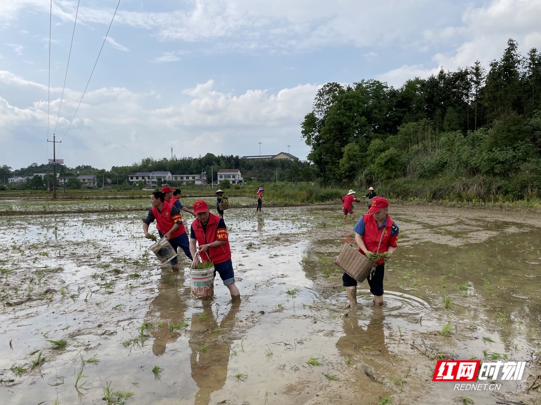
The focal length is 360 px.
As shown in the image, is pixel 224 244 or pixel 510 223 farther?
pixel 510 223

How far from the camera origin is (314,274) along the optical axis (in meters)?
7.63

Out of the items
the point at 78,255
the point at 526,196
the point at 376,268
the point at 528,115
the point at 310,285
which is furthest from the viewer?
the point at 528,115

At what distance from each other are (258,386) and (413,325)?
244cm

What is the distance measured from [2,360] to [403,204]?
26.8m

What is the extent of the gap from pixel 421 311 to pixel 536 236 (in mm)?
8923

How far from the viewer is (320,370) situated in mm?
3756

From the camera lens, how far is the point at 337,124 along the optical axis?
4334 centimetres

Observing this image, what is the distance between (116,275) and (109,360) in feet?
13.0

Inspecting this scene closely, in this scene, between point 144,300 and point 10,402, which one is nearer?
point 10,402

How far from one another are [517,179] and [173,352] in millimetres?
25605

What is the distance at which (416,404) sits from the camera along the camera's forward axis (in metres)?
3.13

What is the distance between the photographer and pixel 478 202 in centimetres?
2328

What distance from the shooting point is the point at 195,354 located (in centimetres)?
417

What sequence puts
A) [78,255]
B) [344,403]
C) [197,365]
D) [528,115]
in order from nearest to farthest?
[344,403], [197,365], [78,255], [528,115]

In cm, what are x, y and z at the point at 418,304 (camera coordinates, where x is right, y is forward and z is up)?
(233, 566, -160)

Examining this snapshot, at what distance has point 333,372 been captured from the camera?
3.72m

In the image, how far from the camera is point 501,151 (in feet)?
83.7

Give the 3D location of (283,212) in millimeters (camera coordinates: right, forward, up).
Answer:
(806, 22844, -663)

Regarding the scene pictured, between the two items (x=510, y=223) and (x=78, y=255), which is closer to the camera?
(x=78, y=255)

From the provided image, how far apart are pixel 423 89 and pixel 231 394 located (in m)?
51.8

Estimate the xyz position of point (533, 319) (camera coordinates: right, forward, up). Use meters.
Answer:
(3.58, 4.89, -1.60)

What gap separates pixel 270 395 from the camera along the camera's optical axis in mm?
3332
